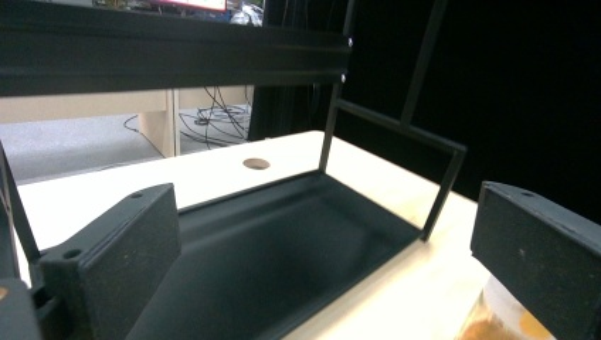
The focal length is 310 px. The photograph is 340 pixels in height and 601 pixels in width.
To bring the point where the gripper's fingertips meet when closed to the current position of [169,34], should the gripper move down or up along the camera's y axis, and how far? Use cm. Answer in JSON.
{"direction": "up", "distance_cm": 12.1}

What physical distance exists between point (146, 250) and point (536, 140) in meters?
1.009

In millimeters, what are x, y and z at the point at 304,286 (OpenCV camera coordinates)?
(3, 112, 295)

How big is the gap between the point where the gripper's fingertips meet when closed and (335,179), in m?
0.391

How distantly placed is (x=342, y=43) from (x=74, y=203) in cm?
39.1

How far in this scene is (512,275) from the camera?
8.3 centimetres

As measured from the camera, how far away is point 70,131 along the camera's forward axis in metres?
2.051

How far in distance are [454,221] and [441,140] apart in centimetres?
16.8

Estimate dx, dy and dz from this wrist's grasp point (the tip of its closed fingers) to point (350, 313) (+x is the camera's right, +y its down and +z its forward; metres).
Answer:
(0.037, 0.125, 0.169)

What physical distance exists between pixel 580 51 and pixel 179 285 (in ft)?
3.234

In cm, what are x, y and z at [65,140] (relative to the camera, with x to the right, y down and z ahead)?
(-147.6, -18.6, 192.0)

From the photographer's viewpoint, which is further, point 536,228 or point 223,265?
point 223,265

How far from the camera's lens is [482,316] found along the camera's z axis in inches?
8.53

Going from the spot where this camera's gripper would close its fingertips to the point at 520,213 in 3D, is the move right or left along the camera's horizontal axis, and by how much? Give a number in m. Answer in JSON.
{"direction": "right", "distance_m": 0.048}

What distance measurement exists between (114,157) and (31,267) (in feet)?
5.847

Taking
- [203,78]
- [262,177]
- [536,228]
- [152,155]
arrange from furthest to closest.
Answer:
[152,155]
[262,177]
[203,78]
[536,228]

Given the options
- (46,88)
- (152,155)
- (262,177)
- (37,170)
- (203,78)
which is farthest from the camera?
(152,155)

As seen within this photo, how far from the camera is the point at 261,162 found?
54.9 centimetres

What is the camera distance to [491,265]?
9.1cm

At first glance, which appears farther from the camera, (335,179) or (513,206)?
(335,179)

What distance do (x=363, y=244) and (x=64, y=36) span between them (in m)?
0.336

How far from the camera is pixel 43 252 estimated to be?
0.954ft

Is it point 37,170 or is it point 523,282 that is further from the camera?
point 37,170

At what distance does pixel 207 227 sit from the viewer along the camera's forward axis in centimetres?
35.5

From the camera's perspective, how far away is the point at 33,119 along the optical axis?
1309 millimetres

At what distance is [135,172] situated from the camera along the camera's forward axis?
464mm

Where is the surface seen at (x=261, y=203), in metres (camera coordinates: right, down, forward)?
(-0.052, 0.044, 0.414)
